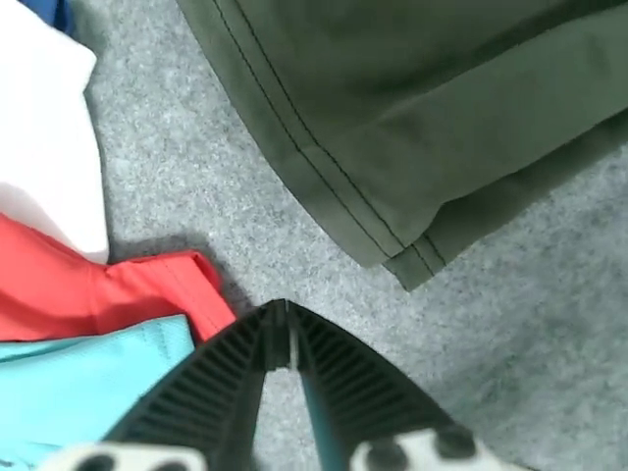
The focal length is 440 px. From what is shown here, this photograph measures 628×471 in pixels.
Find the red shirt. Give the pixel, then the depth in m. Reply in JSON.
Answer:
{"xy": [109, 294], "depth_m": 0.182}

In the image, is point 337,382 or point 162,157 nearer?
point 337,382

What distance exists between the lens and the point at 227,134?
0.177 m

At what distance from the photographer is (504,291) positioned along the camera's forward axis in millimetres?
193

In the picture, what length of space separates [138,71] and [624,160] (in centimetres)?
19.3

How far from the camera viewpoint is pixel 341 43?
0.166 meters

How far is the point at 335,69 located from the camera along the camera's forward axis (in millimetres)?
169

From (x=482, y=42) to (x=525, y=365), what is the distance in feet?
0.457

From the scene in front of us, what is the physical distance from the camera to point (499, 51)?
0.164 meters

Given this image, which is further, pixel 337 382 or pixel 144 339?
pixel 144 339

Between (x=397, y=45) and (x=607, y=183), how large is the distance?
0.330 ft

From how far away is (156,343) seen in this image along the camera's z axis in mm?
182

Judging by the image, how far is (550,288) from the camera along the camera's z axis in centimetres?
19.2

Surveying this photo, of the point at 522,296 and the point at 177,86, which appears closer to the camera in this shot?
the point at 177,86

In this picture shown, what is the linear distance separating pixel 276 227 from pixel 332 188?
0.097 ft

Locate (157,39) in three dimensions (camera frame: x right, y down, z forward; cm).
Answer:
(-5.8, -7.4, 16.8)

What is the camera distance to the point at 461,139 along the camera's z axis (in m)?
0.172

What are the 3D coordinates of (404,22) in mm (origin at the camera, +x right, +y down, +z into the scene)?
(34, -78, 163)
